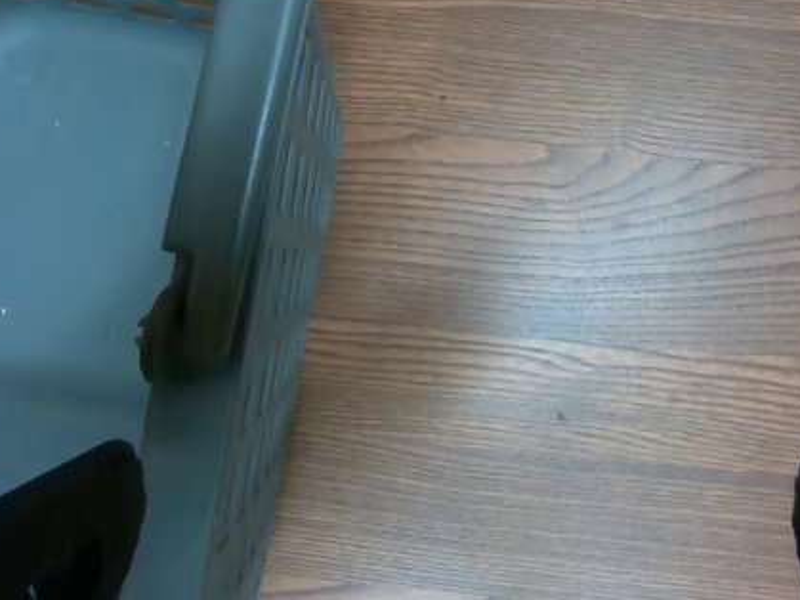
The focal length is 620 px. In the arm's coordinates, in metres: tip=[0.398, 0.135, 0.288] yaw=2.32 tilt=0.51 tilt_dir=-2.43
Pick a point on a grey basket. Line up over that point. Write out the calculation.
Grey basket: at (96, 109)
Where the gripper would land: (450, 335)
Gap right in the picture ~ -0.225 m
Gap up in the picture ~ 0.140 m
Picture right, in the arm's axes = (cos(yaw), sin(yaw)) = (cos(2.32), sin(2.32)) = (-0.681, 0.732)
Picture up, in the arm's axes = (-sin(yaw), cos(yaw)) = (-0.732, -0.681)
Move = gap right * picture right + gap up * picture up = -0.225 * (-0.681, 0.732) + 0.140 * (-0.732, -0.681) = (0.051, -0.260) m
Goal = tip + move = (0.398, 0.135) + (0.051, -0.260) = (0.449, -0.125) m
Length of the move = sqrt(0.051**2 + (-0.260)**2) = 0.265 m
Already lined up (within 0.02 m)? 0.265 >= 0.02, so no
